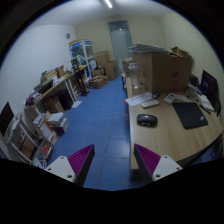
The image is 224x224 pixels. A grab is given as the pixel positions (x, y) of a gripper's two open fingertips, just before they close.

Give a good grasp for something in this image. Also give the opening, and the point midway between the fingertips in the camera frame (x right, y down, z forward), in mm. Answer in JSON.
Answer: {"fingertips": [[144, 101], [150, 109]], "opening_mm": 83, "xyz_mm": [210, -38, 493]}

